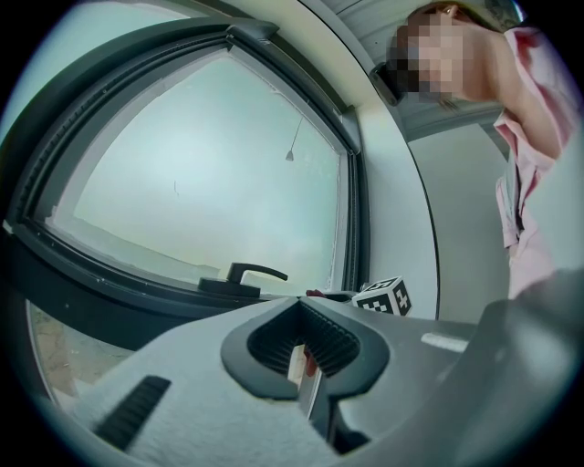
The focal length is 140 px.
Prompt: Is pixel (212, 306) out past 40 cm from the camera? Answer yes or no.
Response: no

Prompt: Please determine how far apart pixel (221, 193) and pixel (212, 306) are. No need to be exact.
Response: 22 cm

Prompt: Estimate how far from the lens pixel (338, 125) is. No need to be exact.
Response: 55 cm

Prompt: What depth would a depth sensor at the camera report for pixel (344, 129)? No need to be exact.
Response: 57 cm

